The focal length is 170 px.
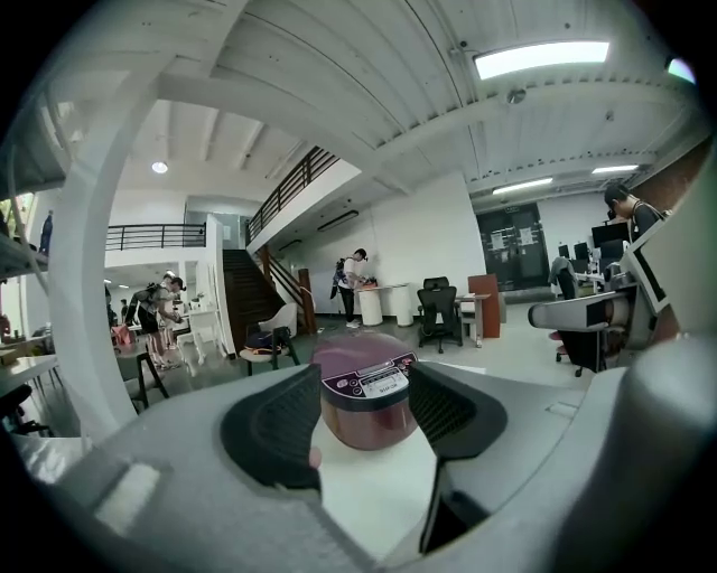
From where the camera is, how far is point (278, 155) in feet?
11.69

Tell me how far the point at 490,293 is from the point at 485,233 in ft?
9.21

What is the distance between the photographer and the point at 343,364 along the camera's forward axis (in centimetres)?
34.9

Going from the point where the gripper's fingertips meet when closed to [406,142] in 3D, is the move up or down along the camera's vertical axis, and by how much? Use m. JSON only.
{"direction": "up", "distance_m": 1.740}

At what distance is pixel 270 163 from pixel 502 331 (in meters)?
6.60

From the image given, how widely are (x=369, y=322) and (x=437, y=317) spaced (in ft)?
4.66

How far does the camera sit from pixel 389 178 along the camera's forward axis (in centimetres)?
235.4

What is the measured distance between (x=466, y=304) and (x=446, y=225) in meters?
1.39

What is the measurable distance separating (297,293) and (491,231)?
17.248 feet

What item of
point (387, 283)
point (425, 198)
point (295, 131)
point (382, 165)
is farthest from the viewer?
point (387, 283)

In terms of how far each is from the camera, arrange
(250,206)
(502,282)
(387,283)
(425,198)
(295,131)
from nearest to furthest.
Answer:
(295,131)
(425,198)
(387,283)
(502,282)
(250,206)

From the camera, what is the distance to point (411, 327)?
2.85 meters

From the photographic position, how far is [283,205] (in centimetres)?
356.1

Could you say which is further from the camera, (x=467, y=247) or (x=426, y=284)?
(x=467, y=247)

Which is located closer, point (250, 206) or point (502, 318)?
point (502, 318)

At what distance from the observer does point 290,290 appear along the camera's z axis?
11.745ft

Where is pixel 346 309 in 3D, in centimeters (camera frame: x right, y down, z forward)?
(-30.2, 58.1, 340.5)

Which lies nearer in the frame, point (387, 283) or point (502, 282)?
point (387, 283)

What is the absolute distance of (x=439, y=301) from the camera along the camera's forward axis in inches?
86.17

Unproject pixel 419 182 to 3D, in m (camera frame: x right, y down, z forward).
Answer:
(1.095, -1.858, 2.831)

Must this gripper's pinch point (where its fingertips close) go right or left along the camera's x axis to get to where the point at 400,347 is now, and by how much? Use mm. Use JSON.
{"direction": "right", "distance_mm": 90}

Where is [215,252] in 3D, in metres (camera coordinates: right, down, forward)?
(-2.165, -0.428, 2.029)

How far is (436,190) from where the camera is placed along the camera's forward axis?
2.67m

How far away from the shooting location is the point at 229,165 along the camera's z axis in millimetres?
3463

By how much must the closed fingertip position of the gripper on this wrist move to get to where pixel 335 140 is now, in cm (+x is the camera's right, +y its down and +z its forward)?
(-27.8, -152.0, 133.3)

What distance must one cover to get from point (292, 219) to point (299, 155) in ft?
5.88

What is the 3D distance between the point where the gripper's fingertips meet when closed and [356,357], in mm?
287
